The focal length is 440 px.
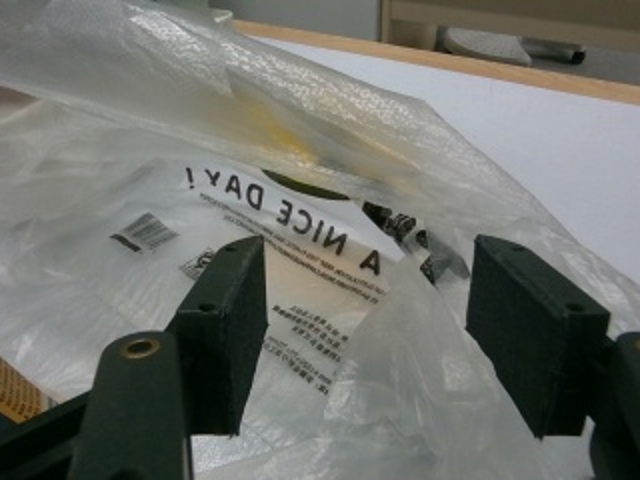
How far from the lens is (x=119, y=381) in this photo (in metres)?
0.059

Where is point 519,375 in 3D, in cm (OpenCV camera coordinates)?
(3.8, 2.6, 8.1)

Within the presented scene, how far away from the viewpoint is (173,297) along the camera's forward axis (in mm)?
225

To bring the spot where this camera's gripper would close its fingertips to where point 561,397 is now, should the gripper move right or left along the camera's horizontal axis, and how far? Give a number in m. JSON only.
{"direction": "right", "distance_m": 0.028}

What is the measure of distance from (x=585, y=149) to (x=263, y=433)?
0.979ft

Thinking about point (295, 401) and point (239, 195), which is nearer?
point (295, 401)

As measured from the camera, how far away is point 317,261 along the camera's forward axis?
0.240m

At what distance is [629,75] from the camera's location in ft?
5.708

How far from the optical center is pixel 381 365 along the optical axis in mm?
189

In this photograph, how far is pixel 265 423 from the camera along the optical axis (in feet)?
0.583

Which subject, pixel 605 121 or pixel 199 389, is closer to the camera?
pixel 199 389

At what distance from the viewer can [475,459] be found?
165 mm

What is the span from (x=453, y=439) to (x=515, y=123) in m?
0.269

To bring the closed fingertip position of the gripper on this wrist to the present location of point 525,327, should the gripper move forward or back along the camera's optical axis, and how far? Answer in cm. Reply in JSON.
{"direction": "back", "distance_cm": 3.3}

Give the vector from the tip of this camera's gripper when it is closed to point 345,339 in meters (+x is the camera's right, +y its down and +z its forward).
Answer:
(0.000, 0.040, 0.092)

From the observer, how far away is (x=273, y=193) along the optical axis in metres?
0.271

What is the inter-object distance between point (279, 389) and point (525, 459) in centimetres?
10.2

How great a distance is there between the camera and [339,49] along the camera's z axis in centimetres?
52.1

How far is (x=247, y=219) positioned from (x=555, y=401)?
21.7cm

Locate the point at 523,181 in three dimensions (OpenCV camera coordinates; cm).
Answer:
(13.7, -4.0, 28.9)

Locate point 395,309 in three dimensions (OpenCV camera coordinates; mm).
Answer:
(36, 33, 206)

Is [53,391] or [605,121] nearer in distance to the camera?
[53,391]

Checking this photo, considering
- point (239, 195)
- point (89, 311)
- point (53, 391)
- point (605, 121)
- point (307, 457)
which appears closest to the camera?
point (307, 457)

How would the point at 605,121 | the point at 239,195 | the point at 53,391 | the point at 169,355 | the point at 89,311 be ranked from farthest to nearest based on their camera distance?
the point at 605,121 > the point at 239,195 > the point at 89,311 > the point at 53,391 > the point at 169,355

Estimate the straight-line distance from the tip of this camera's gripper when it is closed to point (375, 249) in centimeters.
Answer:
13.2

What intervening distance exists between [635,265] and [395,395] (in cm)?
15.8

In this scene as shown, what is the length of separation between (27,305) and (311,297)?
0.146 metres
